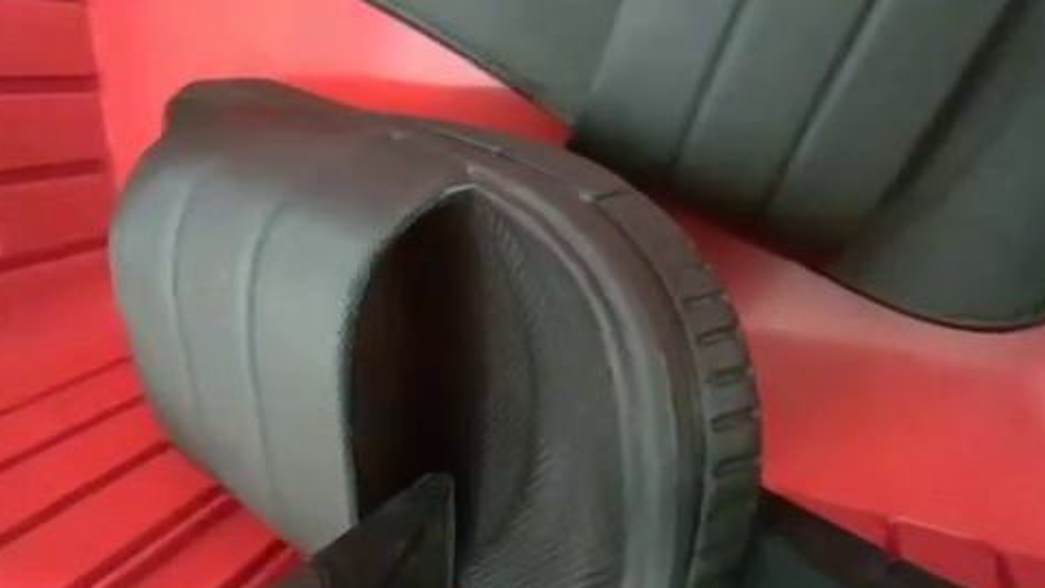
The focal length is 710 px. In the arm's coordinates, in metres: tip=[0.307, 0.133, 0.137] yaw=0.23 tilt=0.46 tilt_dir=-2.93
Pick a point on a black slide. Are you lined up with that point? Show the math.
Black slide: at (464, 397)
Going straight down, the gripper lands at: (579, 504)
Offset right in the picture ≈ -0.027 m
Offset up in the picture ≈ 0.009 m
Picture right, in the arm's axes = (cos(yaw), sin(yaw)) = (cos(0.23), sin(0.23)) = (0.974, 0.228)
Picture up, in the arm's axes = (-sin(yaw), cos(yaw)) = (-0.228, 0.974)
Move = offset right * picture right + offset up * picture up = -0.027 * (0.974, 0.228) + 0.009 * (-0.228, 0.974) = (-0.028, 0.003) m
Target = tip + move = (0.307, 0.133) + (-0.028, 0.003) = (0.279, 0.136) m
Length of the move = sqrt((-0.028)^2 + 0.003^2) = 0.028 m
Lined up (within 0.02 m)? 0.028 >= 0.02, so no
